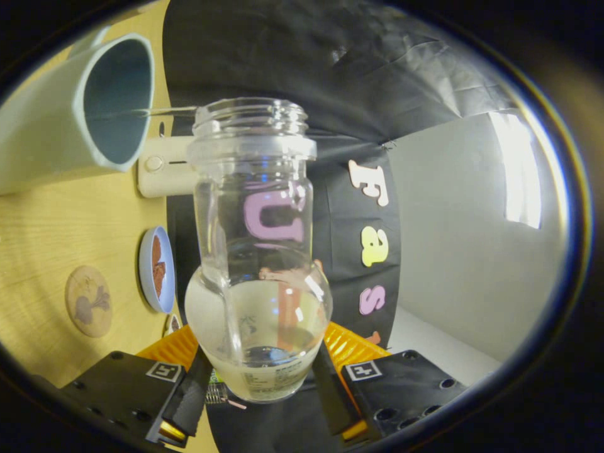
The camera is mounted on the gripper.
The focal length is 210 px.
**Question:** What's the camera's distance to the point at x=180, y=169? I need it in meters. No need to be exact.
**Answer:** Around 0.31 meters.

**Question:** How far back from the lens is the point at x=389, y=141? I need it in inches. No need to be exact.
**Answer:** Somewhere near 53 inches.

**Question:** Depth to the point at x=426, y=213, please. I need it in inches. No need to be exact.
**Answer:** Depth: 59 inches.

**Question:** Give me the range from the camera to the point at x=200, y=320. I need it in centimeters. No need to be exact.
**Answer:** Roughly 7 centimeters.

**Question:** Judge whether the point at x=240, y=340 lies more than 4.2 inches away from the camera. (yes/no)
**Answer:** No.

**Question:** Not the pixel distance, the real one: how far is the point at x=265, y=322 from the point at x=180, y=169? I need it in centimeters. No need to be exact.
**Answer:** Just about 35 centimeters.

